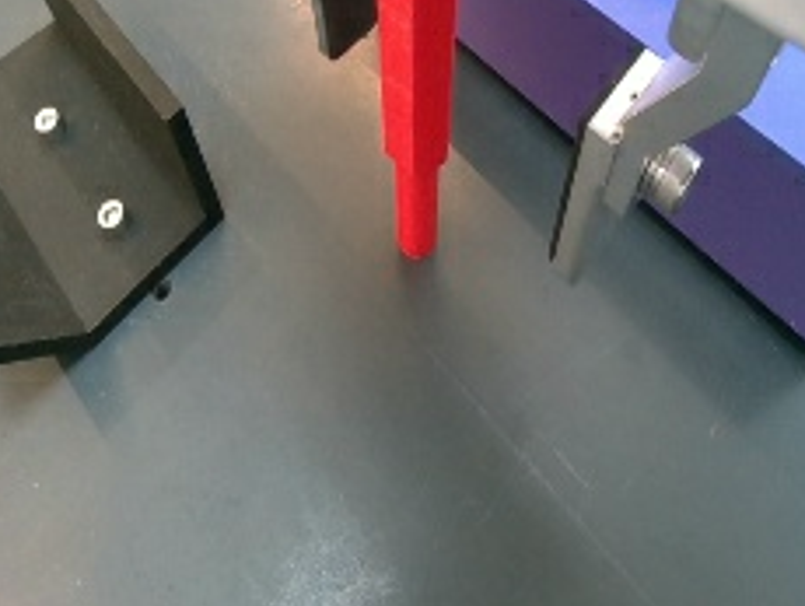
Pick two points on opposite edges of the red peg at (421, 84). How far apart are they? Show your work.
Physical span ≈ 1.8 cm
Edge pixels: (383, 84), (449, 84)
Span in pixels = 449 - 383 = 66 px
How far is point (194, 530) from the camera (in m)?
0.170
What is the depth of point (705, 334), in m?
0.199
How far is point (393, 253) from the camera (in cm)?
21.0
